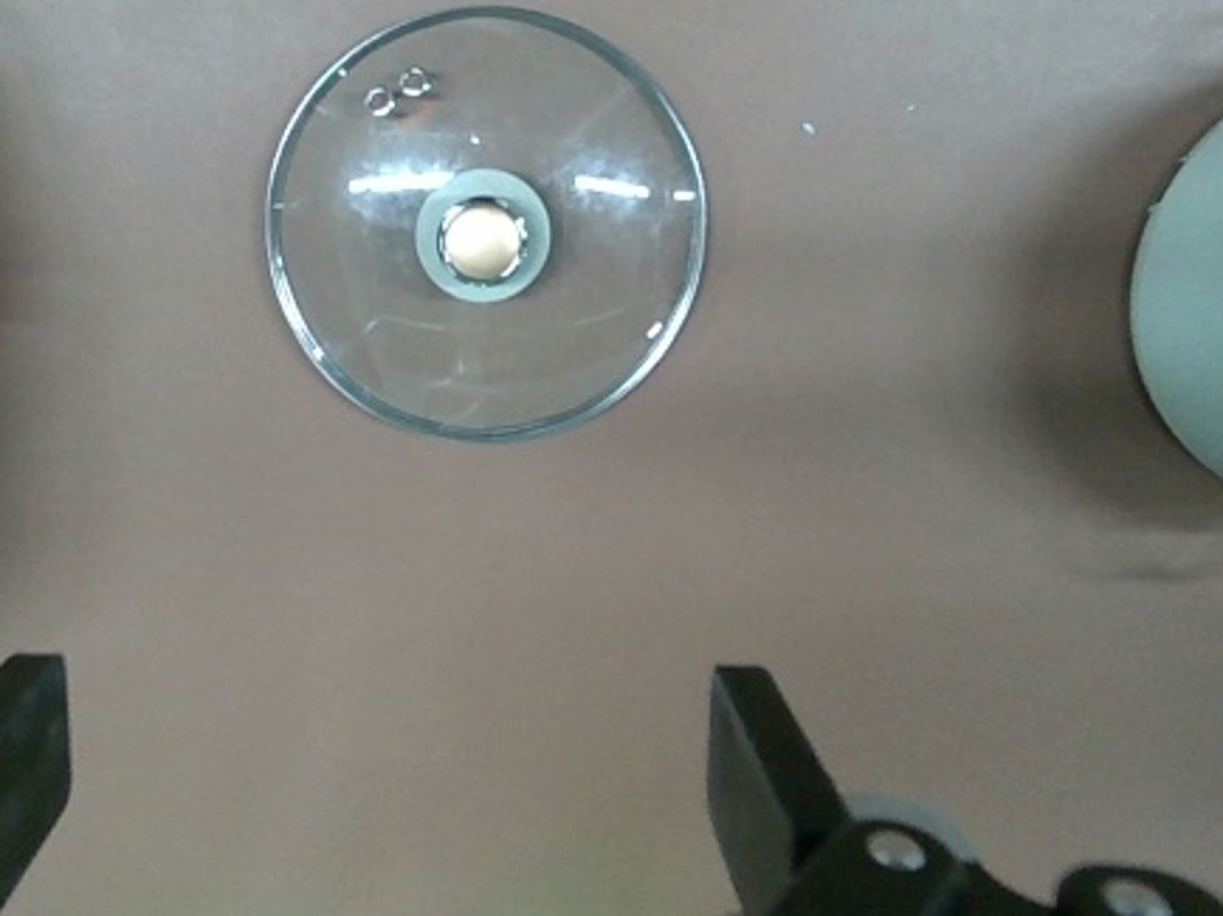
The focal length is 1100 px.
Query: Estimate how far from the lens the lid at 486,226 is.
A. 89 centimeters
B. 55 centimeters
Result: B. 55 centimeters
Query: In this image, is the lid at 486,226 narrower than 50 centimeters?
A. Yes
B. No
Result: A. Yes
